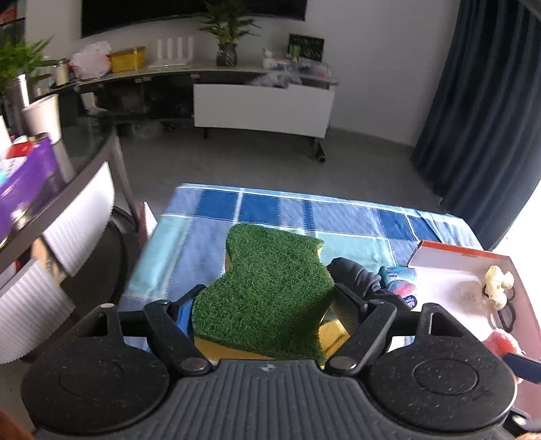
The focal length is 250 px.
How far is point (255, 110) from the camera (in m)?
0.978
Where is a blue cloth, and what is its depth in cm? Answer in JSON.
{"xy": [210, 230], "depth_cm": 32.2}
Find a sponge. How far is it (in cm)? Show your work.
Position in the image: (267, 291)
Opposite edges: (214, 281), (329, 305)
Apparent size = sqrt((329 - 214)**2 + (305 - 281)**2) = 117 px
Physical size ~ 5.9 cm
Distance = focal length * physical size / apparent size = 250 * 5.9 / 117 = 12.6 cm
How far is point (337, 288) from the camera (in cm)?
12.6
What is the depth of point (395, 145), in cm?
148.3
